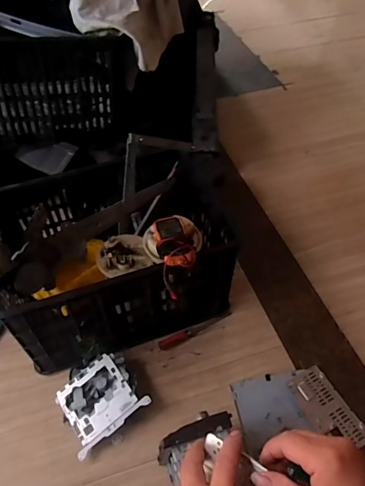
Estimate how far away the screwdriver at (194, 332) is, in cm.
97.2
